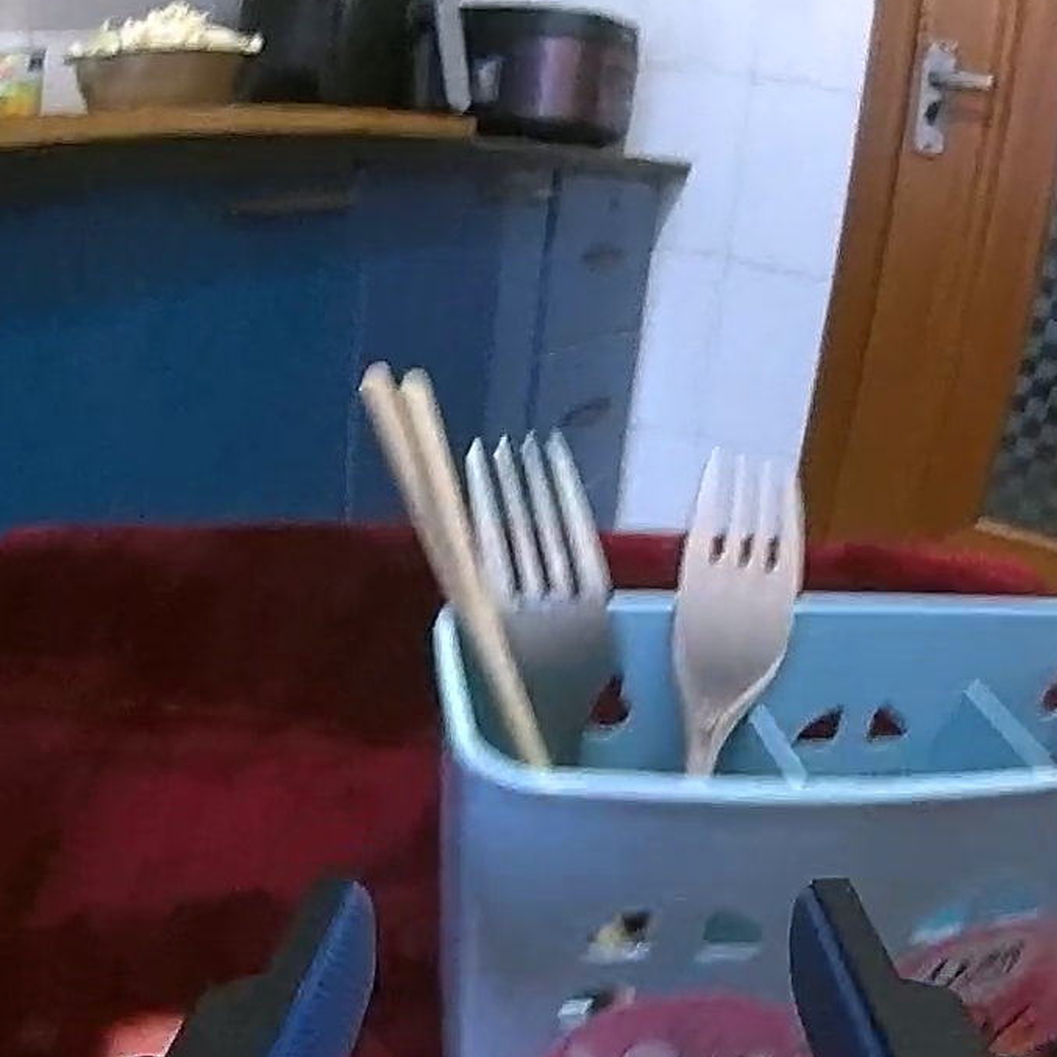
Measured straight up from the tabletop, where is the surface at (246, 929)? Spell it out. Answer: Zero centimetres.
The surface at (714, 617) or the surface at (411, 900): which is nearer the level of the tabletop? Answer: The surface at (411, 900).
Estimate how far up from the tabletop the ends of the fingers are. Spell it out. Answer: Nine centimetres.
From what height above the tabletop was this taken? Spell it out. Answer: Nineteen centimetres.
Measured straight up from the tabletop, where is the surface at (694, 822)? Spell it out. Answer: Ten centimetres.
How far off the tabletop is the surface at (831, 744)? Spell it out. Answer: Seven centimetres.
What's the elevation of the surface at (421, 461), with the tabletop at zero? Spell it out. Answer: Thirteen centimetres.
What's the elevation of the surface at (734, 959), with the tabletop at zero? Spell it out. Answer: Seven centimetres.
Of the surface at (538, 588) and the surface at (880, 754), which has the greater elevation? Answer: The surface at (538, 588).
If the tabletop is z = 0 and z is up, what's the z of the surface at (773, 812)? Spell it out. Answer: Ten centimetres.
